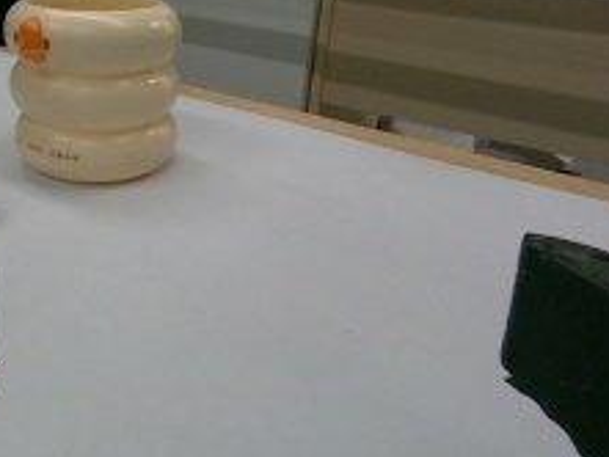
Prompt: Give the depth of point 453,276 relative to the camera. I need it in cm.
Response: 30.0

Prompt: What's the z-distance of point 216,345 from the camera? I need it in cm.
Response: 23.1

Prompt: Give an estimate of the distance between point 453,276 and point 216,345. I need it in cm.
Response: 12.6

